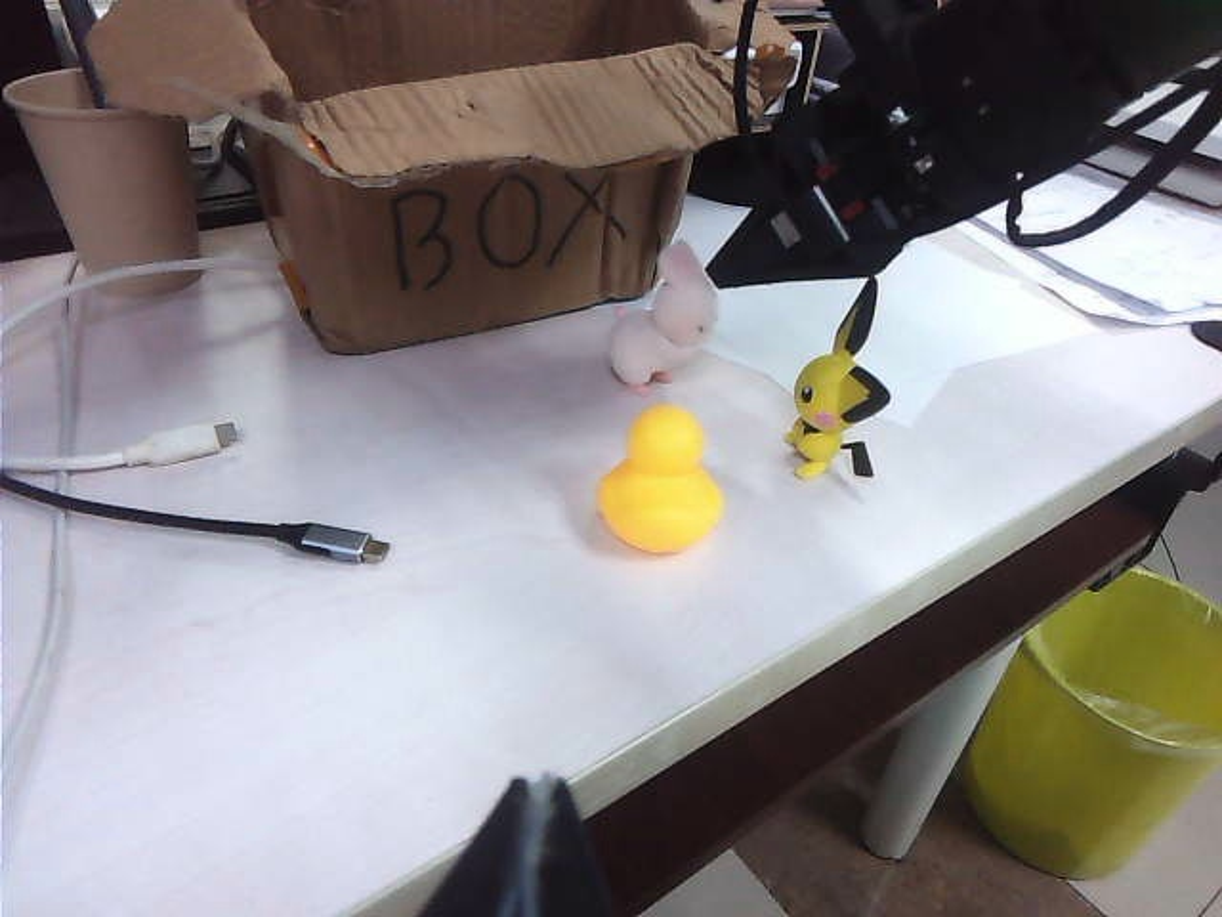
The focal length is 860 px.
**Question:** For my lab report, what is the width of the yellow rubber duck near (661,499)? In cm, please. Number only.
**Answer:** 3.8

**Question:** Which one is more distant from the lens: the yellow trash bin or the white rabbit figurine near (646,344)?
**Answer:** yellow trash bin

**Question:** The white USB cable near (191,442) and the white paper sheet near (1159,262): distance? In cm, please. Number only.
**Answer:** 58.5

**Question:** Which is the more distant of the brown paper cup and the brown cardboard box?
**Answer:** brown paper cup

